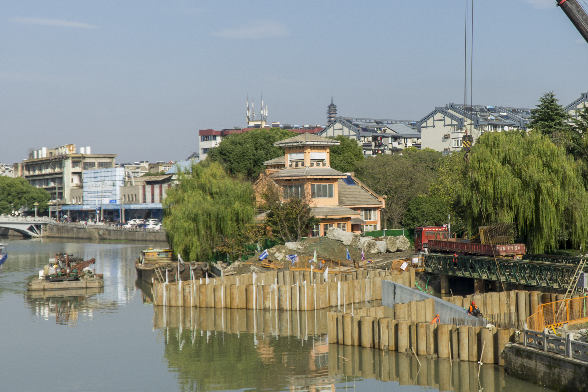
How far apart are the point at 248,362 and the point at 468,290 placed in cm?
2001

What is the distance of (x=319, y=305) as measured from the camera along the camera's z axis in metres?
44.5

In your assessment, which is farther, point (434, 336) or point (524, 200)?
point (524, 200)

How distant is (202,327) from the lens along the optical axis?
4189cm

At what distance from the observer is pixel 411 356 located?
1227 inches

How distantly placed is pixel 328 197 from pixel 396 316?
35.9m

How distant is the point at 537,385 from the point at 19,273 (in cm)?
6198

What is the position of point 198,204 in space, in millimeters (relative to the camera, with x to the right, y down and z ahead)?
(-7568, 643, 62243)

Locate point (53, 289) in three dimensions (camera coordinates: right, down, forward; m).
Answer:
(-17.42, 6.77, 58.11)

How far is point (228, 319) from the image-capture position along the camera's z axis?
1723 inches

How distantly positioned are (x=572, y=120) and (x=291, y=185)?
89.7 feet

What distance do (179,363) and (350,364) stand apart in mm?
7476

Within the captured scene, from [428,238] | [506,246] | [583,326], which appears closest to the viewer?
[583,326]

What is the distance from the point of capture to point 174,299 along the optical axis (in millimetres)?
48190

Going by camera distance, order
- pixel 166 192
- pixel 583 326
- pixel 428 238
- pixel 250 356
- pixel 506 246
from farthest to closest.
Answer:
pixel 166 192 > pixel 428 238 > pixel 506 246 > pixel 250 356 > pixel 583 326

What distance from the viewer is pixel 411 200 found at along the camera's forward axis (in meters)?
72.5

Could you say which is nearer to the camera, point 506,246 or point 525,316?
point 525,316

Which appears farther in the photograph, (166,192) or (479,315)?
(166,192)

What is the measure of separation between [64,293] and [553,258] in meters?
35.1

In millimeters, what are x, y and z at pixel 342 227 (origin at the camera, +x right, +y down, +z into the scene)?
(4431, 2830, 69185)

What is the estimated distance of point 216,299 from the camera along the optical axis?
47032mm

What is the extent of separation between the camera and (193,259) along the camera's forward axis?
62517mm

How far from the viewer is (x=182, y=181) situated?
2708 inches
